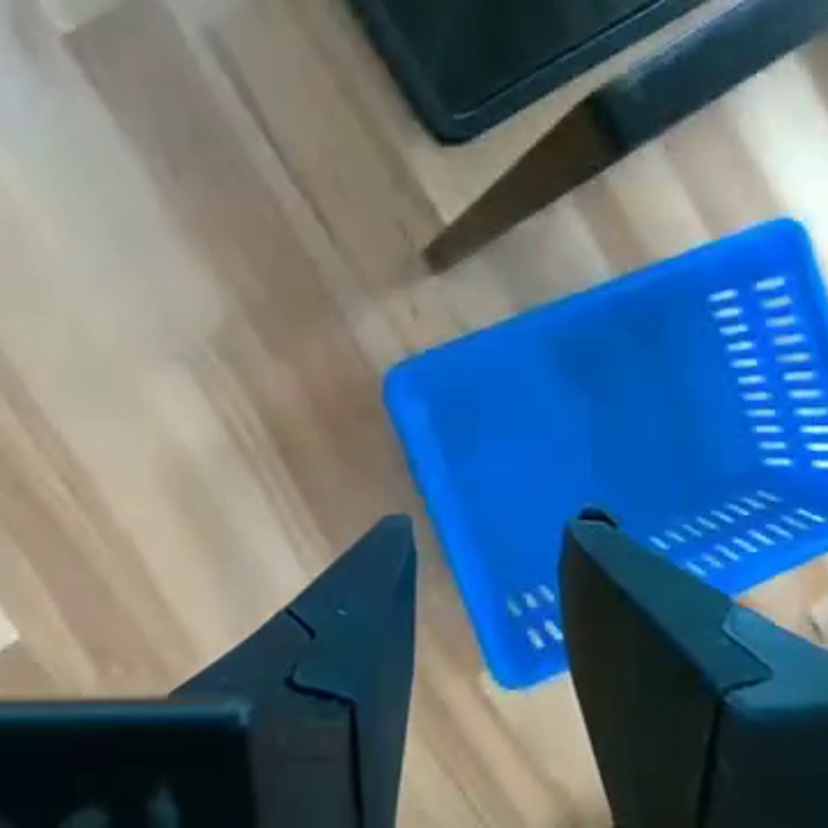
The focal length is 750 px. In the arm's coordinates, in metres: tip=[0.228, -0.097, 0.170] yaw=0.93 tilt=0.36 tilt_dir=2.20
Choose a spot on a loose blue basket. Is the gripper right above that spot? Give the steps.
Loose blue basket: pixel (649, 438)
Where the gripper would land: (408, 469)
Error right in the picture ≈ 0.108 m
Error up in the picture ≈ 0.008 m
Picture right, in the arm's axes = (cos(yaw), sin(yaw)) = (cos(0.93), sin(0.93)) = (0.598, 0.802)
Picture up, in the arm's axes = (-sin(yaw), cos(yaw)) = (-0.802, 0.598)
Move = error right × picture right + error up × picture up = 0.108 × (0.598, 0.802) + 0.008 × (-0.802, 0.598) = (0.058, 0.091) m
Goal = tip + move = (0.228, -0.097) + (0.058, 0.091) = (0.286, -0.006) m
Distance to move = √(0.058² + 0.091²) = 0.108 m
Lined up (within 0.02 m)? 0.108 ≥ 0.02, so no
